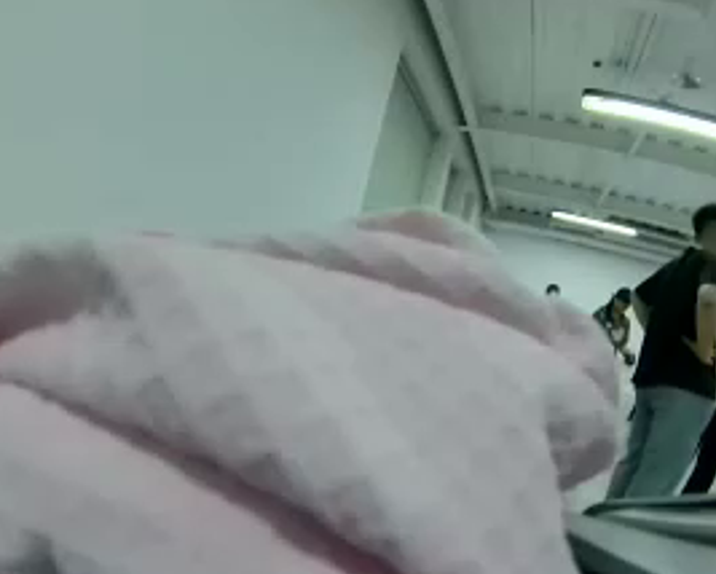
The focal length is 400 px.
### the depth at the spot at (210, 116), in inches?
45.2 inches.

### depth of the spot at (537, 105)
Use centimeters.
320.0 centimeters.

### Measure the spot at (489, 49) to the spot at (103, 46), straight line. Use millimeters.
2668 millimeters.

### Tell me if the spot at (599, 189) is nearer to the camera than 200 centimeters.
No.

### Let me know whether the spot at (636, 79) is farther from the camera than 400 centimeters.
No.

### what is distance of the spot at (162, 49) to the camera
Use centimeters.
93.6 centimeters.

